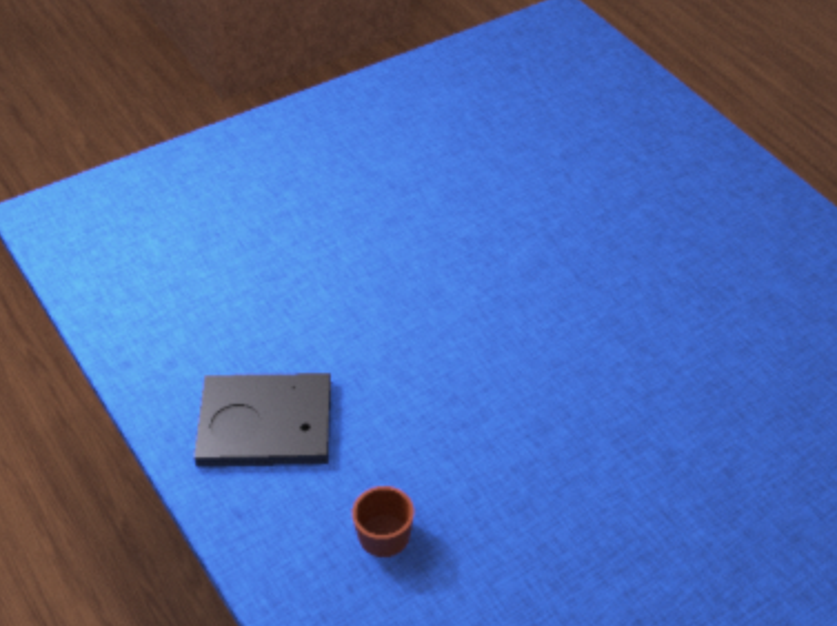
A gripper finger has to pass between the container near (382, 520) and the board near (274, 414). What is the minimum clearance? 0.08 metres.
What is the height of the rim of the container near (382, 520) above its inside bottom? 0.04 metres.
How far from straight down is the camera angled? 42°.
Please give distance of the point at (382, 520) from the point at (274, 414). 0.17 metres.
